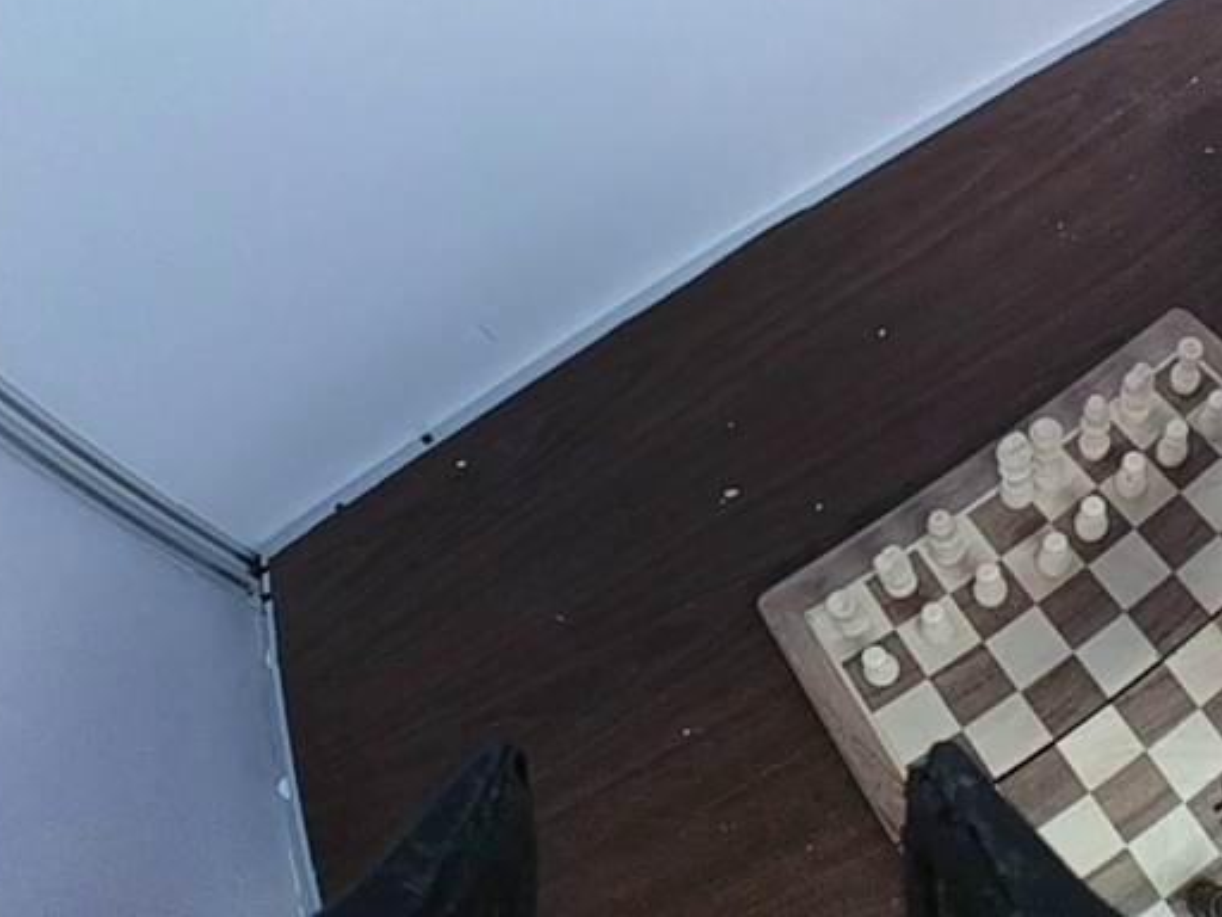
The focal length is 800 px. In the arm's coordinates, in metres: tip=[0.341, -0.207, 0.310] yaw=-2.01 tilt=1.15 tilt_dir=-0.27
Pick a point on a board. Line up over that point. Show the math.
Board: at (1106, 691)
Going straight down, the gripper lands at: (939, 876)
Offset right in the picture ~ 0.086 m
Offset up in the picture ~ 0.069 m
Picture right, in the arm's axes = (cos(yaw), sin(yaw)) = (cos(-2.01), sin(-2.01)) = (-0.425, -0.905)
Picture up, in the arm's axes = (-sin(yaw), cos(yaw)) = (0.905, -0.425)
Move = offset right * picture right + offset up * picture up = 0.086 * (-0.425, -0.905) + 0.069 * (0.905, -0.425) = (0.026, -0.107) m
Target = tip + move = (0.341, -0.207) + (0.026, -0.107) = (0.367, -0.314) m
Distance to move = sqrt(0.026**2 + (-0.107)**2) = 0.110 m
Lined up before moving (within 0.02 m)? 0.110 >= 0.02, so no
